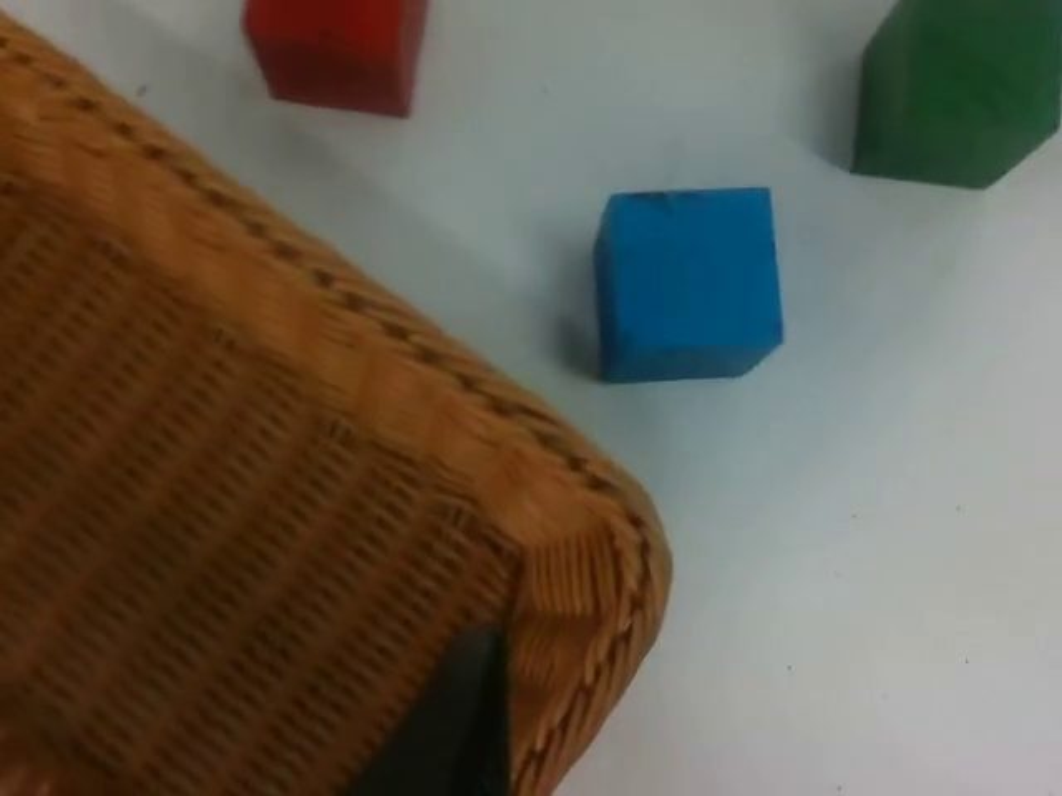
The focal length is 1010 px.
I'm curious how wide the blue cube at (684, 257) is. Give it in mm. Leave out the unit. 57
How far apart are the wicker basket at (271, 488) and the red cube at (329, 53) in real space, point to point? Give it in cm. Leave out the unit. 13.8
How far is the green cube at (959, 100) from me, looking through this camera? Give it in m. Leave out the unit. 0.316
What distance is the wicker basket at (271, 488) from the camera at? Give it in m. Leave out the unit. 0.326
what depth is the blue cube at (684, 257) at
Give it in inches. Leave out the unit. 11.9
